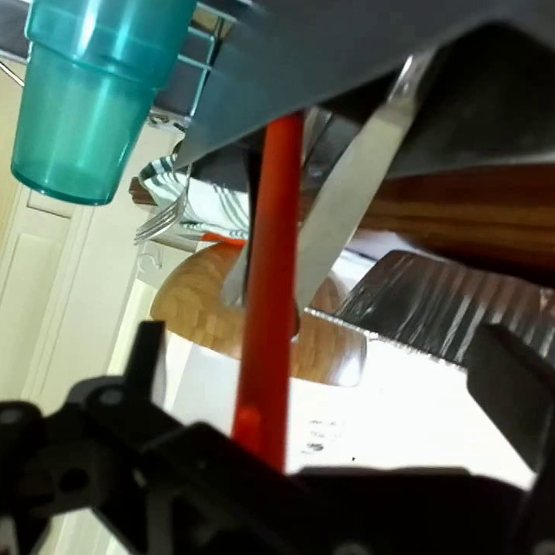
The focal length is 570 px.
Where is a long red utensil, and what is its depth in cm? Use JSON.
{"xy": [264, 368], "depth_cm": 13.6}
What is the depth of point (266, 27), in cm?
27.7
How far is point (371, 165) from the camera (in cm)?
18.5
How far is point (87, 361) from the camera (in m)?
2.136
